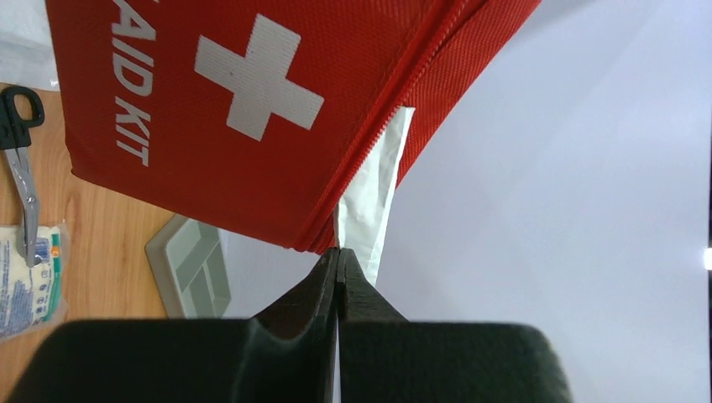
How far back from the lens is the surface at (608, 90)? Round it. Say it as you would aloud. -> Sixty-eight centimetres.
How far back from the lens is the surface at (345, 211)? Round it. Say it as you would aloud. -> Fourteen centimetres.
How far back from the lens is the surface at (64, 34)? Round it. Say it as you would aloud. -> Eleven centimetres.
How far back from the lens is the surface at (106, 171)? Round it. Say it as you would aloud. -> Fifteen centimetres.
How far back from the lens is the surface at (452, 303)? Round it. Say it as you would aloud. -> Seventy centimetres.
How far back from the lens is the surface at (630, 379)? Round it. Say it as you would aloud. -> Sixty-eight centimetres.
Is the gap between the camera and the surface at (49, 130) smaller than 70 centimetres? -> Yes.
